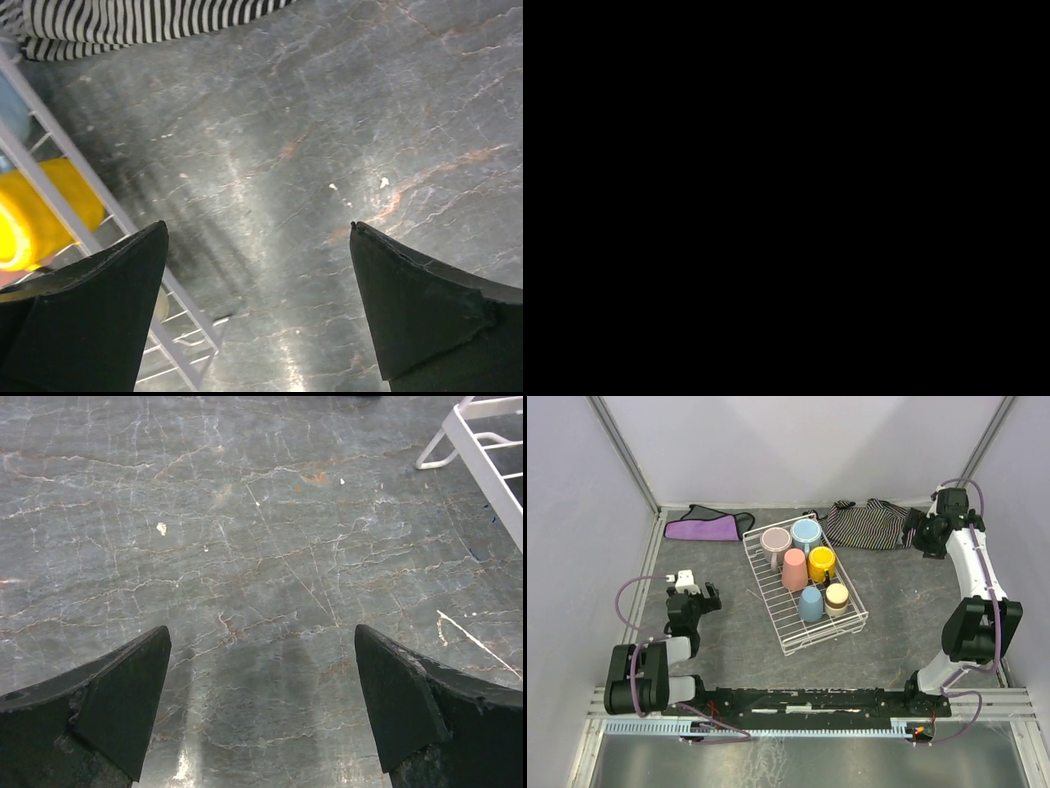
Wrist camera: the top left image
From the viewpoint of this photo, the surface at (395,314) is 101mm away.
From the viewpoint of this photo, the surface at (361,143) is 293mm away.
From the viewpoint of this photo, the surface at (210,225) is 362mm away.
From the viewpoint of this photo, the surface at (494,159) is 269mm away.
From the viewpoint of this photo, the yellow mug @ (41,220) is 266mm away.
